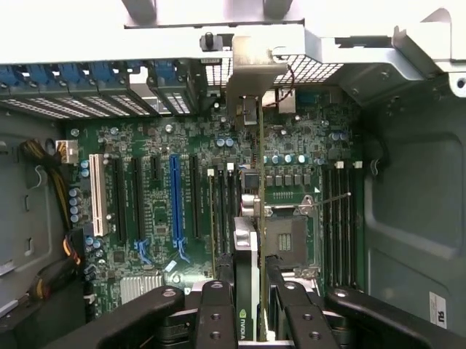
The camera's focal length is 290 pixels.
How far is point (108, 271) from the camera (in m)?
0.310
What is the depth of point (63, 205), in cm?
29.6
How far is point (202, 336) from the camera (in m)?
0.074
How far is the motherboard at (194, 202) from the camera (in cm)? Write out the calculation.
Real size ≈ 31.5 cm
Opposite edges: (71, 216), (362, 184)
Apparent size = √((362 - 71)² + (216 - 184)²) = 293 px
Distance from the camera = focal length · real size / apparent size = 290 · 31.5 / 293 = 31.2 cm
